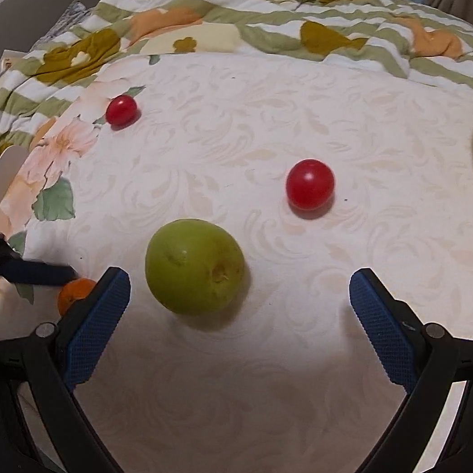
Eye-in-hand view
What is the distance between the green-striped floral duvet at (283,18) and the green apple at (194,266), measured point to point? Round it.
My estimate is 0.76 m.
Need to know the nearer one: the green-striped floral duvet or the green apple.
The green apple is the nearer one.
Let's figure out how wide the green apple is. Round it.
Roughly 0.05 m.
